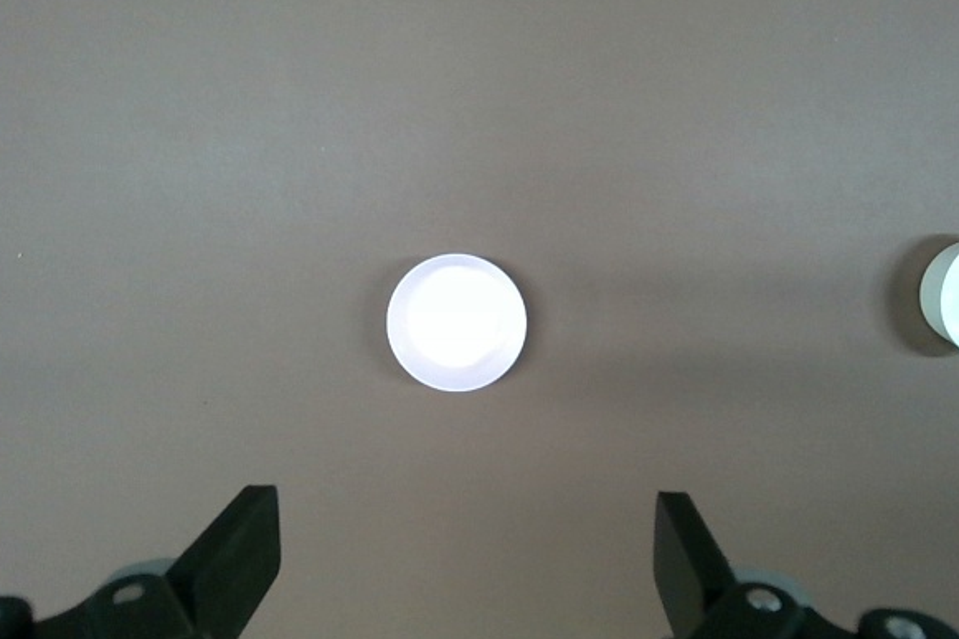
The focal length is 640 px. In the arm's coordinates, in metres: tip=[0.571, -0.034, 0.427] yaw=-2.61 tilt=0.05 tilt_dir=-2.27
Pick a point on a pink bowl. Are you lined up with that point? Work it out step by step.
Pink bowl: pixel (456, 322)
Spot straight below the gripper: (476, 322)
Error right in the picture: about -0.018 m
Error up in the picture: about -0.001 m
Picture right, in the arm's axes = (cos(yaw), sin(yaw)) = (cos(-2.61), sin(-2.61)) = (-0.862, -0.507)
Picture up, in the arm's axes = (-sin(yaw), cos(yaw)) = (0.507, -0.862)
Move = error right * picture right + error up * picture up = -0.018 * (-0.862, -0.507) + (-0.001) * (0.507, -0.862) = (0.015, 0.010) m
Target = tip + move = (0.571, -0.034) + (0.015, 0.010) = (0.586, -0.024) m
Length of the move = sqrt(0.015^2 + 0.010^2) = 0.018 m
Lined up (within 0.02 m)? 0.018 < 0.02, so yes
